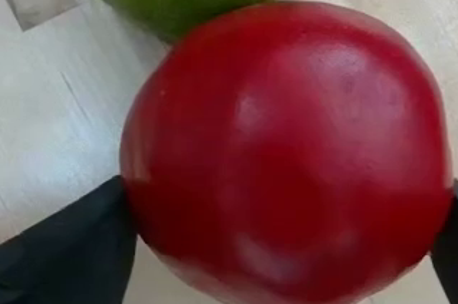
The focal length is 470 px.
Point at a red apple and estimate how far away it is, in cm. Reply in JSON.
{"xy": [284, 152], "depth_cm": 7.7}
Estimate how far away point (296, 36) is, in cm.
8.1
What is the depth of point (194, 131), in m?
0.081
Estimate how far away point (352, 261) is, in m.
0.078
